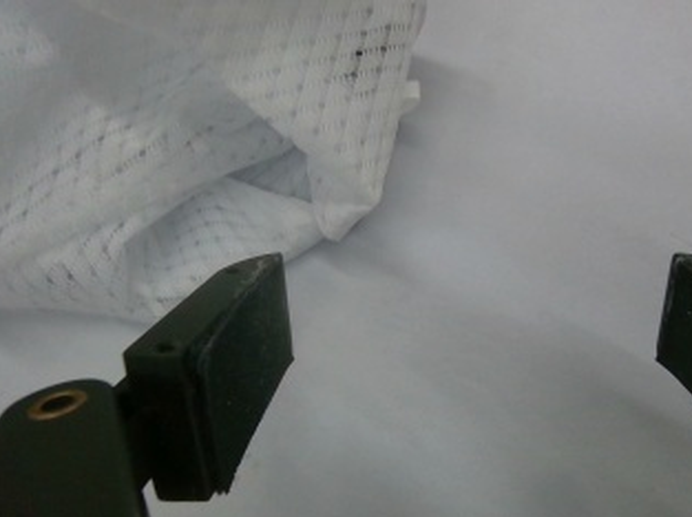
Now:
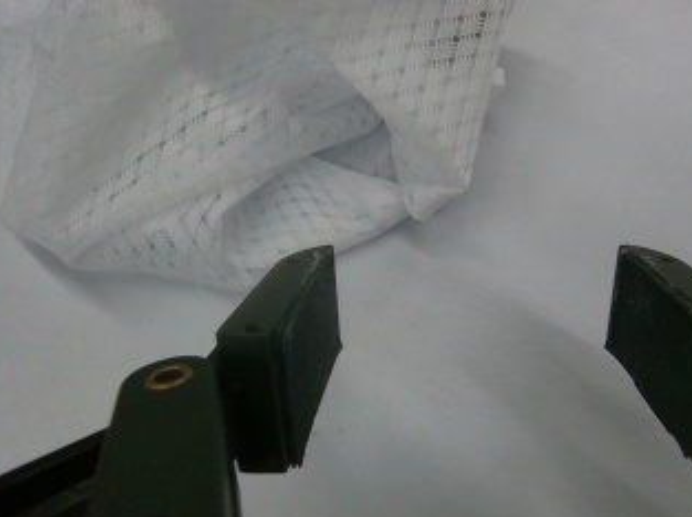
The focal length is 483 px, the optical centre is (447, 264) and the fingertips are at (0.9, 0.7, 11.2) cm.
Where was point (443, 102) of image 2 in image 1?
[346, 118]
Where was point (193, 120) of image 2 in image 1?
[89, 145]
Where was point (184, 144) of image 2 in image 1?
[79, 171]
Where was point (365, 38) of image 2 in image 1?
[259, 56]
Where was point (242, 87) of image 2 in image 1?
[143, 109]
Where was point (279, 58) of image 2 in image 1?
[183, 79]
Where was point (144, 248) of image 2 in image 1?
[41, 282]
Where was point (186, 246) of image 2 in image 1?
[87, 278]
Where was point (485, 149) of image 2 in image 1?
[404, 163]
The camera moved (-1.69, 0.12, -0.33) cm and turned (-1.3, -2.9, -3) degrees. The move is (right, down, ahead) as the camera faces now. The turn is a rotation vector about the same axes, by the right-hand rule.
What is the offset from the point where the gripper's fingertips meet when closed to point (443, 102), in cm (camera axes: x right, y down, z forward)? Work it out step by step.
In image 1: (346, 118)
Lens distortion: small
With the camera's turn undone = (346, 118) rotated by (1.3, 2.9, 3) degrees = (379, 103)
Parallax in x = 379 - 443 = -64 px
Pixels from centre = 379 - 447 = -68 px
Depth = (focal length * move right - pixels from centre * move ahead) / parallax = (483 * (-1.69) - (-68) * (-0.33)) / (-64) = (-816.27 - 22.44) / (-64) = -838.71 / (-64) = 13.1 cm
Right of the camera = (x - centre x) * depth / focal length = (443 - 447) * 13.1 / 483 = -0.1 cm
Down from the camera = (y - centre y) * depth / focal length = (102 - 264) * 13.1 / 483 = -4.4 cm
From the fingertips = (right, down, depth) - fingertips = (-0.1, -4.4, 13.1) - (0.9, 0.7, 11.2) = (-1.0, -5.1, 1.9) cm
Between the fingers? no
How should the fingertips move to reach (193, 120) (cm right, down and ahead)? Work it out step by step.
In image 1: (89, 145)
Lens distortion: small
With the camera's turn undone = (89, 145) rotated by (1.3, 2.9, 3) degrees = (130, 120)
Parallax in x = 130 - 193 = -63 px
Pixels from centre = 130 - 447 = -317 px
Depth = (focal length * move right - pixels from centre * move ahead) / parallax = (483 * (-1.69) - (-317) * (-0.33)) / (-63) = (-816.27 - 104.61) / (-63) = -920.88 / (-63) = 14.6 cm
Right of the camera = (x - centre x) * depth / focal length = (193 - 447) * 14.6 / 483 = -7.7 cm
Down from the camera = (y - centre y) * depth / focal length = (120 - 264) * 14.6 / 483 = -4.4 cm
From the fingertips = (right, down, depth) - fingertips = (-7.7, -4.4, 14.6) - (0.9, 0.7, 11.2) = (-8.6, -5.1, 3.4) cm
Between the fingers? no
